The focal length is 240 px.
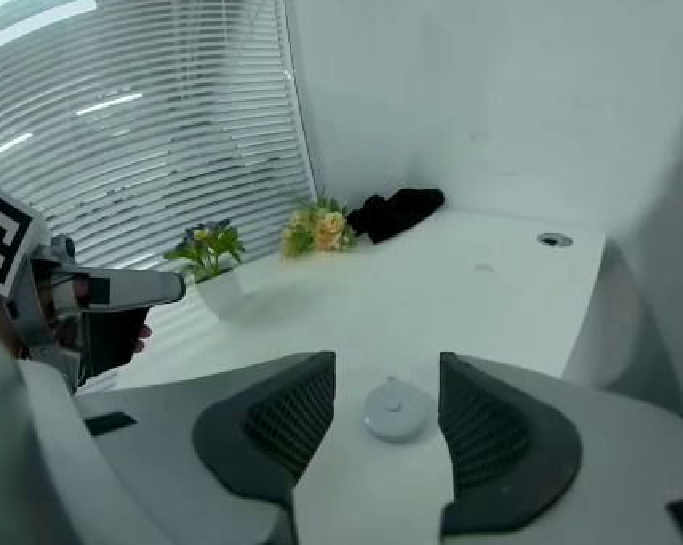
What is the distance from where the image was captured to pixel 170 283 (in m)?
0.19

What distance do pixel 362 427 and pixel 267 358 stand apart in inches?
5.67

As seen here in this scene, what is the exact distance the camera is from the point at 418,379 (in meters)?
0.21

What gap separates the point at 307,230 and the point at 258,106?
349 mm

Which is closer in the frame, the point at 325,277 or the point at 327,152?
the point at 325,277

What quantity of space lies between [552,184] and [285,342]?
0.57m

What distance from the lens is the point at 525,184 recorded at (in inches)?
16.47

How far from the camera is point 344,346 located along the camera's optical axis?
0.28 metres

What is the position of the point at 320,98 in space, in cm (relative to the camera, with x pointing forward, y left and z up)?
(54.3, 7.1, 45.1)

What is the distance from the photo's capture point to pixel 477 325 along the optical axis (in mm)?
245

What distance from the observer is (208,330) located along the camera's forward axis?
0.37m

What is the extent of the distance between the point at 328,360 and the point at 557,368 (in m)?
0.21

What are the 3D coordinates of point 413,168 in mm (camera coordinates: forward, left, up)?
(682, -218, 322)

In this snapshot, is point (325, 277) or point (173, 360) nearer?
point (173, 360)

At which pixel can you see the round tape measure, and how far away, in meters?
(395, 413), 0.182 meters

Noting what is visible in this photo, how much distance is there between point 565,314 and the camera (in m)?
0.21

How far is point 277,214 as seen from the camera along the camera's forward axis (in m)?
0.64

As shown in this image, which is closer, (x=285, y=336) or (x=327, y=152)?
(x=285, y=336)
